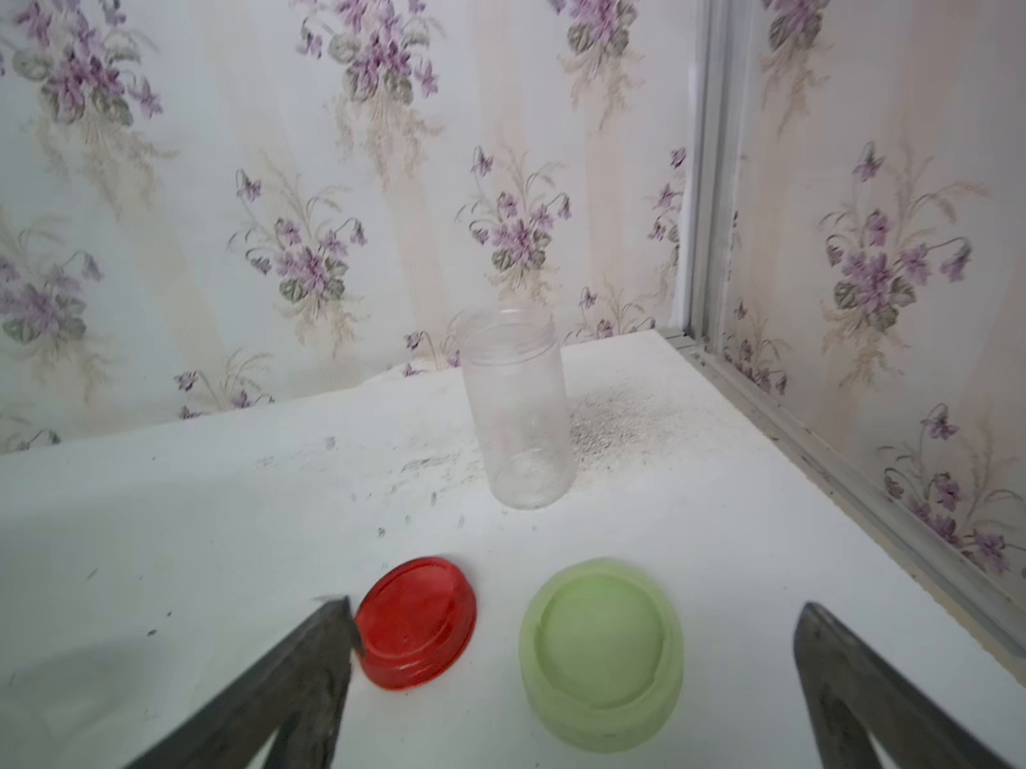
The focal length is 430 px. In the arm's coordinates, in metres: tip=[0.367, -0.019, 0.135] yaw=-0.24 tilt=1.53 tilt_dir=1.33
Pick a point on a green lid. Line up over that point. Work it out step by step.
Green lid: at (600, 652)
Going straight down, the gripper lands: below the picture
Error right in the picture ~ 0.005 m
Error up in the picture ~ 0.068 m
Picture right, in the arm's axes = (cos(yaw), sin(yaw)) = (cos(-0.24), sin(-0.24)) = (0.971, -0.238)
Picture up, in the arm's axes = (-sin(yaw), cos(yaw)) = (0.238, 0.971)
Move = error right * picture right + error up * picture up = 0.005 * (0.971, -0.238) + 0.068 * (0.238, 0.971) = (0.021, 0.065) m
New position = tip + move = (0.367, -0.019) + (0.021, 0.065) = (0.388, 0.046) m
Distance to move = sqrt(0.021**2 + 0.065**2) = 0.068 m
Lined up before the move (within 0.02 m)? 0.068 >= 0.02, so no
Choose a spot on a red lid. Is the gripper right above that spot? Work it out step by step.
Red lid: at (417, 610)
Going straight down, the gripper lands: below the picture
Error right in the picture ~ -0.092 m
Error up in the picture ~ 0.089 m
Picture right, in the arm's axes = (cos(yaw), sin(yaw)) = (cos(-0.24), sin(-0.24)) = (0.971, -0.238)
Picture up, in the arm's axes = (-sin(yaw), cos(yaw)) = (0.238, 0.971)
Move = error right * picture right + error up * picture up = -0.092 * (0.971, -0.238) + 0.089 * (0.238, 0.971) = (-0.068, 0.108) m
New position = tip + move = (0.367, -0.019) + (-0.068, 0.108) = (0.299, 0.089) m
Distance to move = sqrt((-0.068)**2 + 0.108**2) = 0.128 m
Lined up (within 0.02 m)? 0.128 >= 0.02, so no
